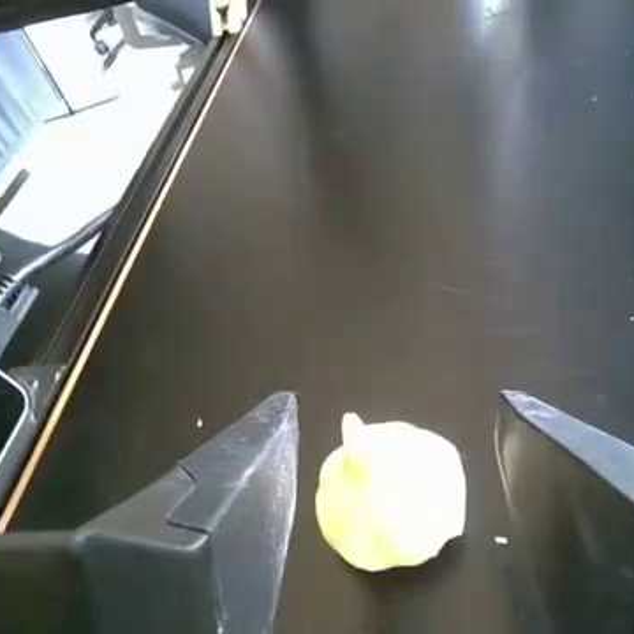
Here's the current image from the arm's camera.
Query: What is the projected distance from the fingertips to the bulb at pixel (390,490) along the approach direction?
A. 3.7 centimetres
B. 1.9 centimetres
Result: B. 1.9 centimetres
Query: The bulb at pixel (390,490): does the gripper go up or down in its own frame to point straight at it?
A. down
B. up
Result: A. down
